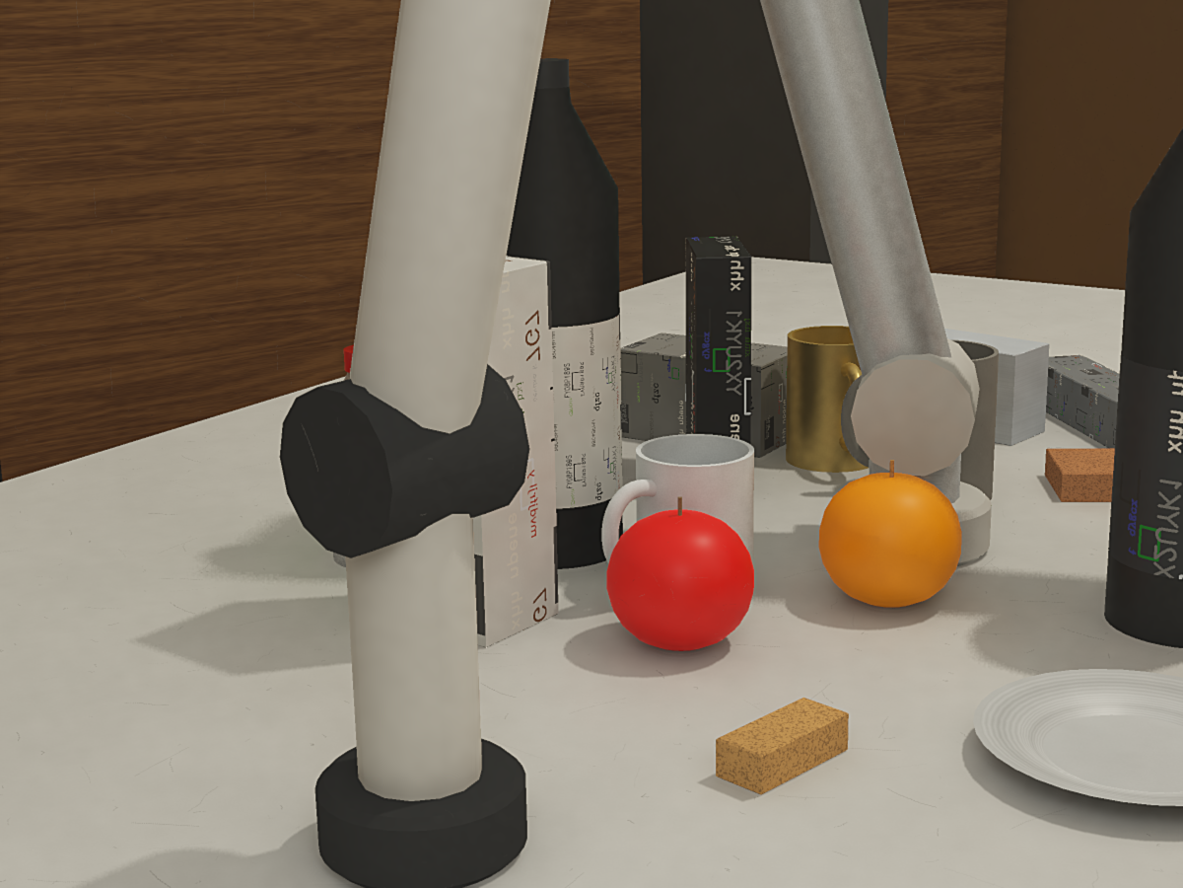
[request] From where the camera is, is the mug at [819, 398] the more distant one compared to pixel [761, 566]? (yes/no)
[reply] Yes
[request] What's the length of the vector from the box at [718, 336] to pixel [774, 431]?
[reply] I'd say 0.17 metres.
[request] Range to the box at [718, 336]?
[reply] 1.22 metres.
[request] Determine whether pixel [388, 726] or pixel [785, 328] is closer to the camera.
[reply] It's pixel [388, 726].
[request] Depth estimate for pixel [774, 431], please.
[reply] Approximately 1.37 metres.
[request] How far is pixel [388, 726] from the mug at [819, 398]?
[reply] 0.64 metres
